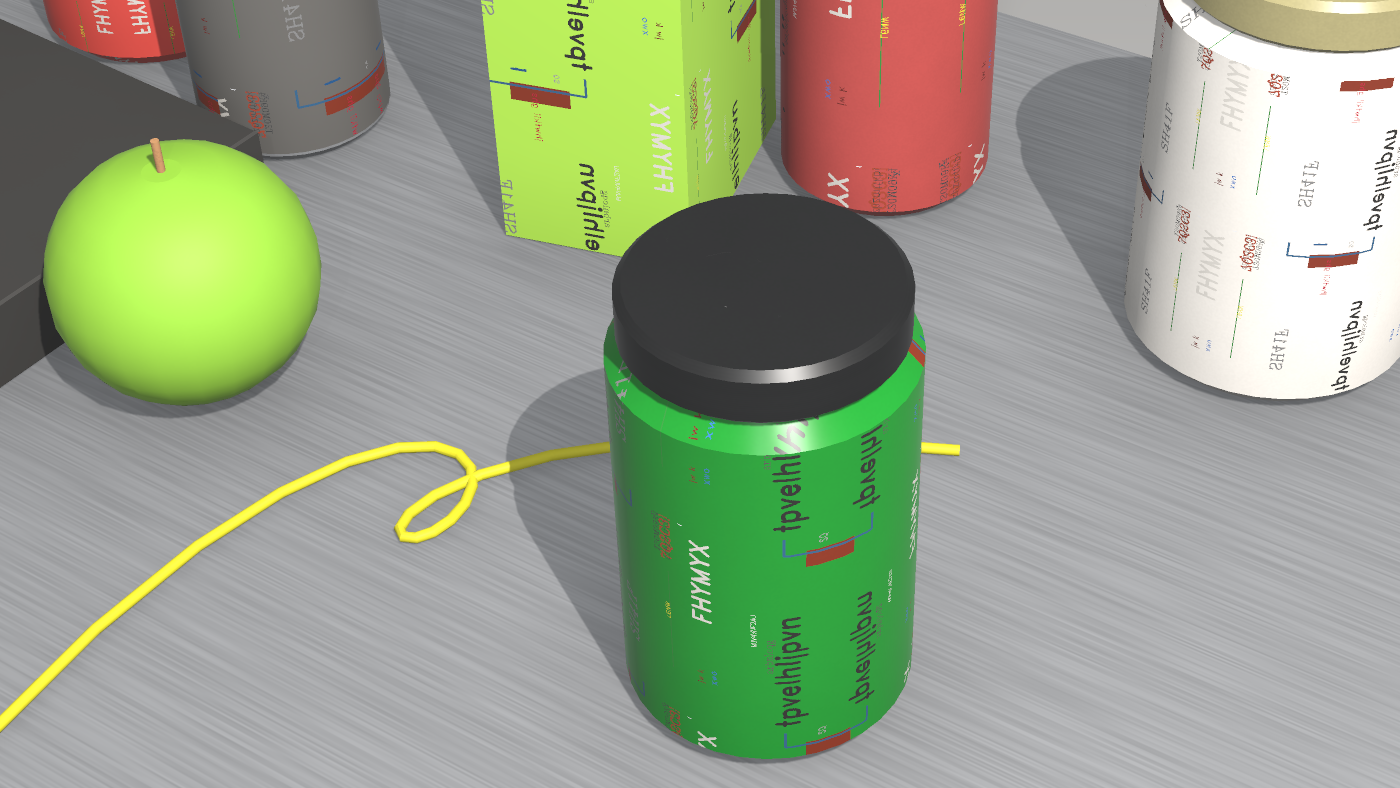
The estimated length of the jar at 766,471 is 139 millimetres.
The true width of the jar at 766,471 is 71 millimetres.
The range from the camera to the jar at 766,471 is 499 millimetres.
